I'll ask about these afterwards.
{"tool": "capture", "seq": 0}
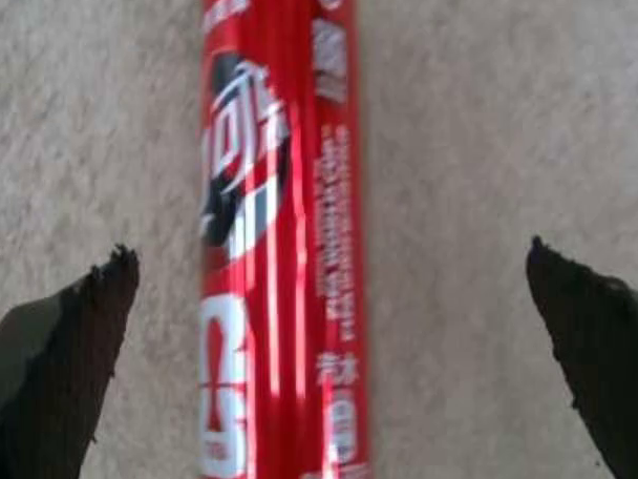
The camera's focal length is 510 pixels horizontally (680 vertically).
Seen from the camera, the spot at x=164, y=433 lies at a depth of 20.0 cm.
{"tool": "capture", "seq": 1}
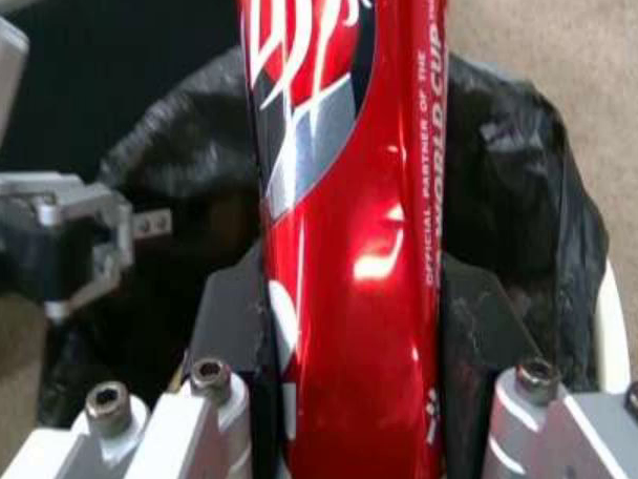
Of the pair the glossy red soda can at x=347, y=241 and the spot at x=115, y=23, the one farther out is the spot at x=115, y=23.
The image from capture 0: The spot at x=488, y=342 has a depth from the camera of 19.8 cm.
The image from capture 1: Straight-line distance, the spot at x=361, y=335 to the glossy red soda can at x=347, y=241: 1.4 cm.
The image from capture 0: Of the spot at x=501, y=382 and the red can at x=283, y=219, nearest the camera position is the red can at x=283, y=219.
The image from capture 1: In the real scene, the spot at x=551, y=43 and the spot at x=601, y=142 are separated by 20.4 cm, point to point.
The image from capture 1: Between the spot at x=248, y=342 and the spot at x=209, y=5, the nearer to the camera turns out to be the spot at x=248, y=342.
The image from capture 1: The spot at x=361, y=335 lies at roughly 9.6 cm from the camera.
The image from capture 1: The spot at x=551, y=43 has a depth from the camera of 90.9 cm.
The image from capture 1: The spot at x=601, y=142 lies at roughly 76.8 cm from the camera.
